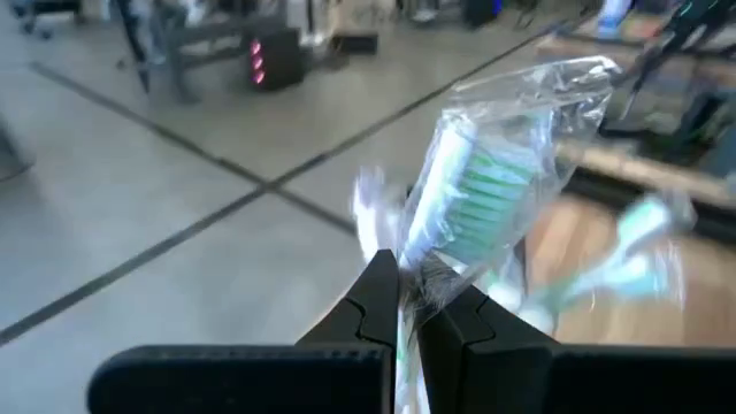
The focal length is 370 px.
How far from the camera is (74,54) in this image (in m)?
3.754

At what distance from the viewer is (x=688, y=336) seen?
34.2cm

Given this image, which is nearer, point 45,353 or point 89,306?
point 45,353

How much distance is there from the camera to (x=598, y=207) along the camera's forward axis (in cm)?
50.6

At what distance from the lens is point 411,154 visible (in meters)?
2.362

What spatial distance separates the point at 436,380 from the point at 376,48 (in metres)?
4.771

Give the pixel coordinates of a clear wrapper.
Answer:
(472, 185)

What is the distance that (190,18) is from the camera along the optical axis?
278.3 cm

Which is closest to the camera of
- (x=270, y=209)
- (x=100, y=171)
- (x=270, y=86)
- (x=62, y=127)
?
(x=270, y=209)

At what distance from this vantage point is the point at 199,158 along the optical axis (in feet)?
7.475

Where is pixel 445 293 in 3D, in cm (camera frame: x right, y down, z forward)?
(1.5, 1.7, 7.7)

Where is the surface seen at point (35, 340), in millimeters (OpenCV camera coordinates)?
(-1141, 444, 1254)

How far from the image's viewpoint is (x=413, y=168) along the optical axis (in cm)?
222.8

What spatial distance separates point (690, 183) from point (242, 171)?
202.8 centimetres

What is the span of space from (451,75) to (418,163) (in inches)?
72.52

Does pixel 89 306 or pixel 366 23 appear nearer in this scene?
pixel 89 306

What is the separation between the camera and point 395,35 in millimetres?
4919

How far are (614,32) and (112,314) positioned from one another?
214.5 centimetres
